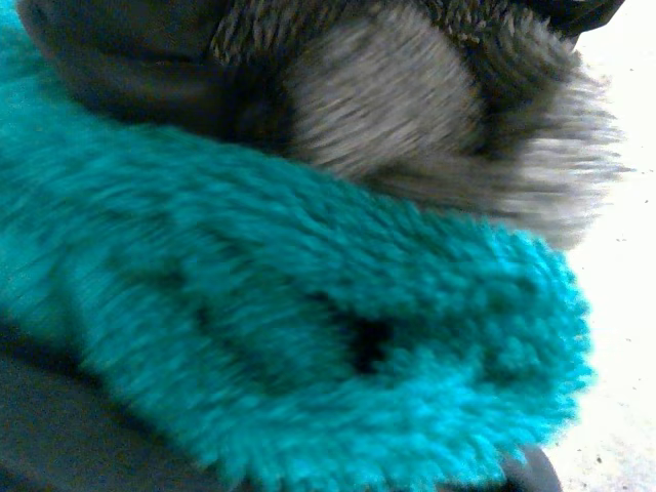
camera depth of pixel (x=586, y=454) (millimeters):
478
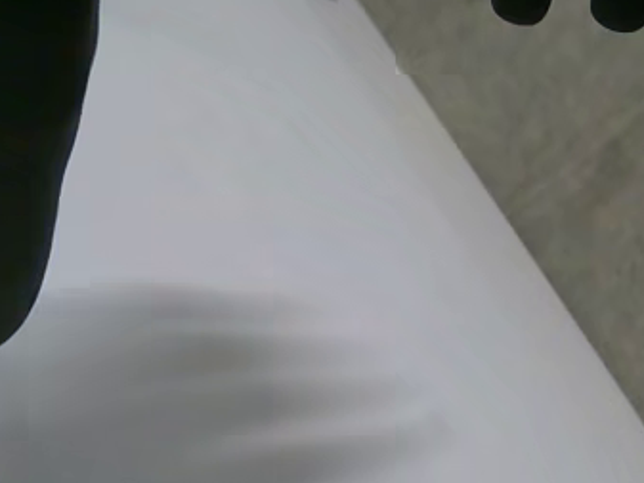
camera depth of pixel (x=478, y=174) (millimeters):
725
